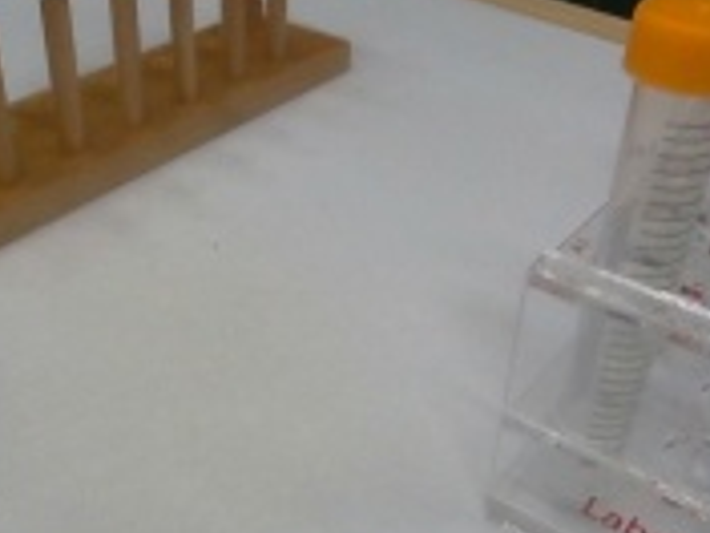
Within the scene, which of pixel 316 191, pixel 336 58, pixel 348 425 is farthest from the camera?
pixel 336 58

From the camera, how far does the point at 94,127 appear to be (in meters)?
0.343

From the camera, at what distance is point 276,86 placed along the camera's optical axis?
1.295ft

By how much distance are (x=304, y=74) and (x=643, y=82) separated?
27.6cm

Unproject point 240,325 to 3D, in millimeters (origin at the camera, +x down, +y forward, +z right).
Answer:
(18, 266, -35)

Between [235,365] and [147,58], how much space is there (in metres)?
0.208

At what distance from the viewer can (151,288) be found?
0.280 m

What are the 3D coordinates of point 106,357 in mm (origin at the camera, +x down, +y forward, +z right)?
(26, 251, -72)

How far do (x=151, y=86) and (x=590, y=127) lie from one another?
0.194 meters

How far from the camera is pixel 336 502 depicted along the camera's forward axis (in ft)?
0.689

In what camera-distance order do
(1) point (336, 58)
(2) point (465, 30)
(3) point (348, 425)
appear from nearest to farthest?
(3) point (348, 425)
(1) point (336, 58)
(2) point (465, 30)

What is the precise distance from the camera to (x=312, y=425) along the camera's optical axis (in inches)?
9.12

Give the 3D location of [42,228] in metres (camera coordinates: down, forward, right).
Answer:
(-0.014, 0.308, -0.111)

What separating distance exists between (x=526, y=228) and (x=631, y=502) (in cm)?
15.3

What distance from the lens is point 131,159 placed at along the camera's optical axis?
0.334m

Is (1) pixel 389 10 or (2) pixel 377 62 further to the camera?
(1) pixel 389 10

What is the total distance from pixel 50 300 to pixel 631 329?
0.599ft

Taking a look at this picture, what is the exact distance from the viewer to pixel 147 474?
0.704 ft

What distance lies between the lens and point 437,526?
205 millimetres

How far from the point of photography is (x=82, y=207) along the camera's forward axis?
0.320 metres

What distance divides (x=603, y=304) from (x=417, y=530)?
0.244 feet

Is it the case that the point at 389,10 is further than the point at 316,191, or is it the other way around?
the point at 389,10

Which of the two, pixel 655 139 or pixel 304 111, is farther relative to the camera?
pixel 304 111
